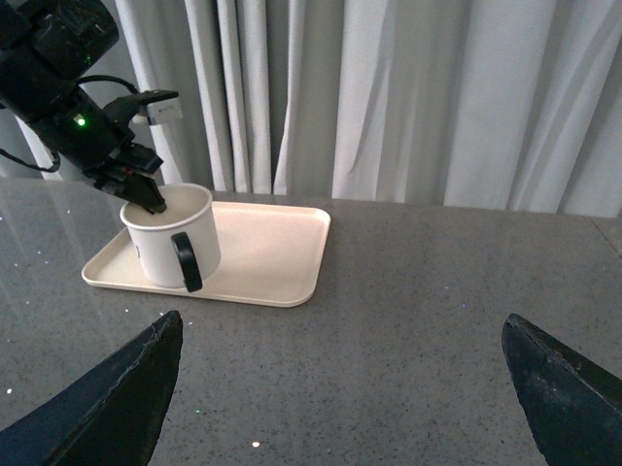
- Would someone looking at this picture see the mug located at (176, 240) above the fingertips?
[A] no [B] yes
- B
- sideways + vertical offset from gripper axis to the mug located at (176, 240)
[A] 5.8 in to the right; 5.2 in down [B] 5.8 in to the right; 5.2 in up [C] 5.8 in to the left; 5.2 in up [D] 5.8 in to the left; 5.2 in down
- D
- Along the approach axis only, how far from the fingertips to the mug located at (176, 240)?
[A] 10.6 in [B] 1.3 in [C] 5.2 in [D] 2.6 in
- A
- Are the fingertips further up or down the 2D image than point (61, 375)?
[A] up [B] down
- A
